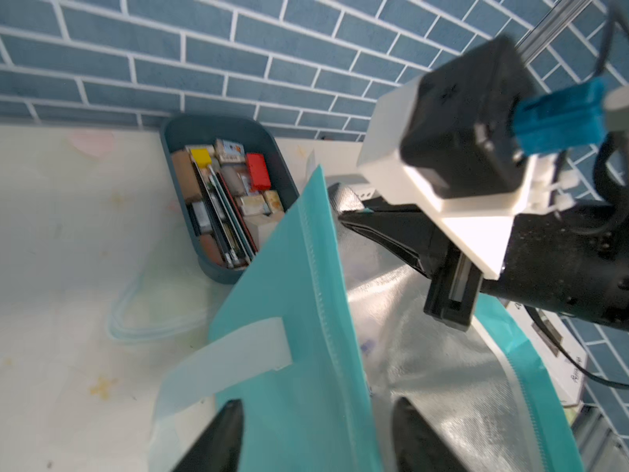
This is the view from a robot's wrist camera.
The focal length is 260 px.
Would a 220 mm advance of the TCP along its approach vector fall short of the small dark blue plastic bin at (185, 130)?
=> Yes
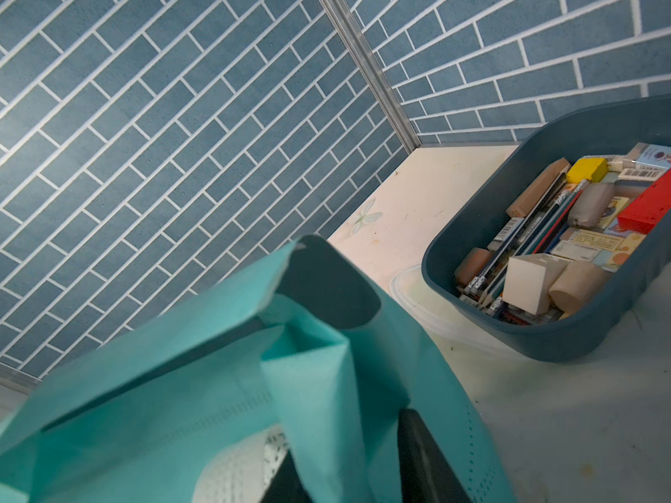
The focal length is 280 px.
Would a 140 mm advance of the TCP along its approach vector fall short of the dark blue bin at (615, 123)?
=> Yes
